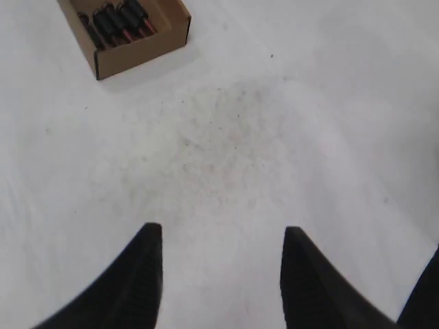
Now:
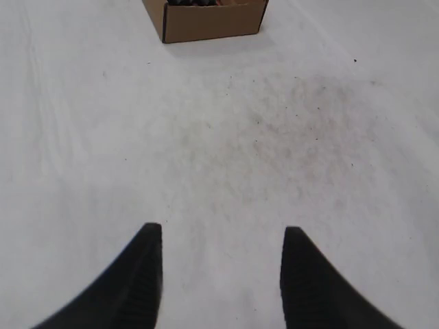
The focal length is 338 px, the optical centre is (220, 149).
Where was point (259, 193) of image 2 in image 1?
[190, 211]
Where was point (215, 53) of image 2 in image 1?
[144, 80]
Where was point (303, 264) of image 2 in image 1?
on the gripper
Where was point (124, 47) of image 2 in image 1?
[62, 92]
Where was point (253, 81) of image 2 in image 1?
[180, 102]
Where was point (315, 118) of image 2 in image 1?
[235, 128]
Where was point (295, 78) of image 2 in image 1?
[217, 90]
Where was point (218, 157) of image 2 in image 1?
[155, 186]
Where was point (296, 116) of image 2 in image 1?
[219, 130]
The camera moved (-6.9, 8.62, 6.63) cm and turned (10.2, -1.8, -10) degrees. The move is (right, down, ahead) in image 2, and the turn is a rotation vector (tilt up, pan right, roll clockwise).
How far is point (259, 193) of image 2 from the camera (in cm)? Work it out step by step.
In image 1: (190, 211)
Lens distortion: small
Without the rotation = (190, 211) rotated by (-10.2, 1.8, 10) degrees = (183, 270)
Disparity in y = 270 - 193 = 77 px
Pixels from centre = 270 - 149 = 121 px
Depth = (focal length * move down - pixels from centre * move ahead) / disparity = (338 * 8.62 - 121 * 6.63) / 77 = (2913.56 - 802.23) / 77 = 2111.33 / 77 = 27.4 cm
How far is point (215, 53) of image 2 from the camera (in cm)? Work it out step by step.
In image 1: (144, 80)
Lens distortion: small
Without the rotation = (144, 80) rotated by (-10.2, 1.8, 10) degrees = (164, 130)
Disparity in y = 130 - 53 = 77 px
Pixels from centre = 130 - 149 = -19 px
Depth = (focal length * move down - pixels from centre * move ahead) / disparity = (338 * 8.62 - (-19) * 6.63) / 77 = (2913.56 - (-125.97)) / 77 = 3039.53 / 77 = 39.5 cm
